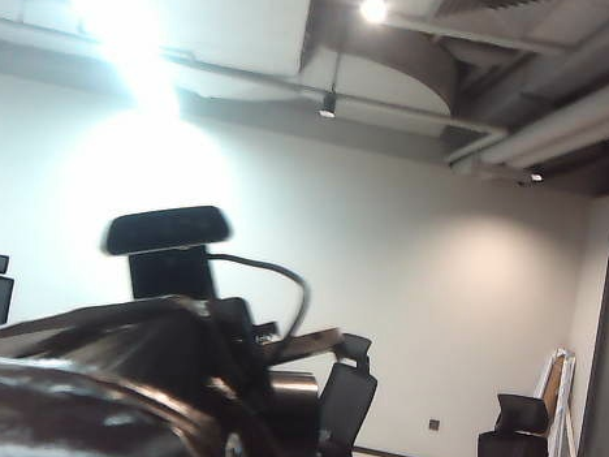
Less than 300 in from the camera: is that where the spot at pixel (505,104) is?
yes
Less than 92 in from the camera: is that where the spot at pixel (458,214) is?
no
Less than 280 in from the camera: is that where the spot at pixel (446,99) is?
yes
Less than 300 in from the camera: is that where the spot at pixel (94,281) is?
yes
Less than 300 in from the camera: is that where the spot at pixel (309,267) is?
yes
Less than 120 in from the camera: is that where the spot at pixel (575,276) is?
no
